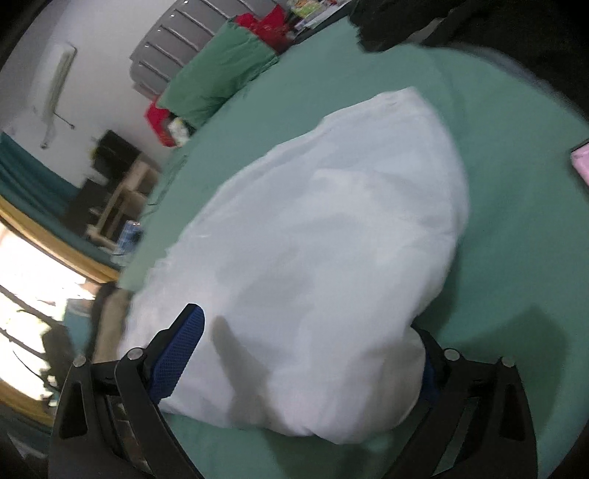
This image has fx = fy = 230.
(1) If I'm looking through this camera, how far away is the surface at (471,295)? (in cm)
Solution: 7.8 cm.
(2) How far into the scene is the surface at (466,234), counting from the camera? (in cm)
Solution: The depth is 9.0 cm.
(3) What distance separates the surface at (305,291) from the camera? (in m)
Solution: 0.120 m from the camera.
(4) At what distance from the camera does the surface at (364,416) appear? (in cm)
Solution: The depth is 6.9 cm.
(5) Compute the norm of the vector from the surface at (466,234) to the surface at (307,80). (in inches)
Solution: Around 15.6 in.
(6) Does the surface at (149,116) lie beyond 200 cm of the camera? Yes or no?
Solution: No.
